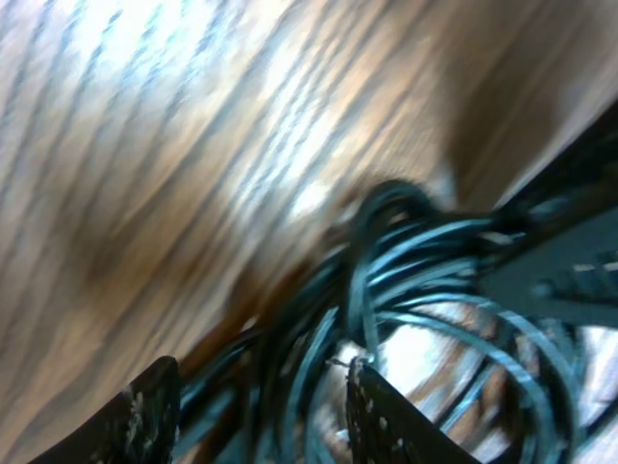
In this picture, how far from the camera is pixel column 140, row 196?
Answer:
11.2 centimetres
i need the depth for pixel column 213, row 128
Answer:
11.4 centimetres
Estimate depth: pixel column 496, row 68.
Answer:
13.7 centimetres
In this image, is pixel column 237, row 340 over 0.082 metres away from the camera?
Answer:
yes
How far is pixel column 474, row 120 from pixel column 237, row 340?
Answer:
10.3 centimetres
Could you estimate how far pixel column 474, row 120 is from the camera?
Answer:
13.9 centimetres
